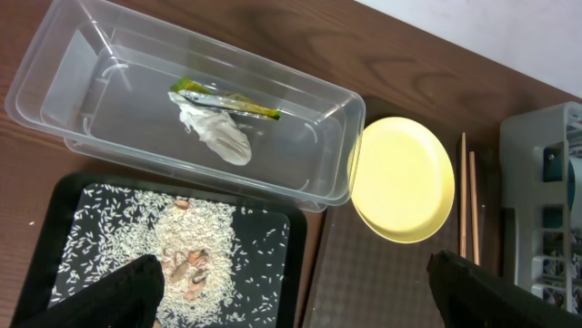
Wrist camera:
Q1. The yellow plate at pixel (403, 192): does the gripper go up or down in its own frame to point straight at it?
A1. For pointing at the yellow plate at pixel (403, 192), the required vertical shift in the tool frame is down.

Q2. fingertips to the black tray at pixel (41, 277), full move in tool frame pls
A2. Getting the fingertips onto the black tray at pixel (41, 277) requires moving 10.1 in left, 6.4 in down and 5.7 in forward.

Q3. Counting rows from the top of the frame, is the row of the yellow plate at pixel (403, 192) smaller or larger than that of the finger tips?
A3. The row number is smaller for the yellow plate at pixel (403, 192).

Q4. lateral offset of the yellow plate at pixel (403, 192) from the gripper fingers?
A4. Seen from the wrist camera, the yellow plate at pixel (403, 192) is offset from the fingertips by 6.6 in right.

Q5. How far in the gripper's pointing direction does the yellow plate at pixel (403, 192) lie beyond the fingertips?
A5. Projected onto the approach axis, the distance from the fingertips to the yellow plate at pixel (403, 192) comes to 12.4 in.

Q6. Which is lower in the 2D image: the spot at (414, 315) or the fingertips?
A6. In the 2D image, the spot at (414, 315) appears lower than the fingertips.

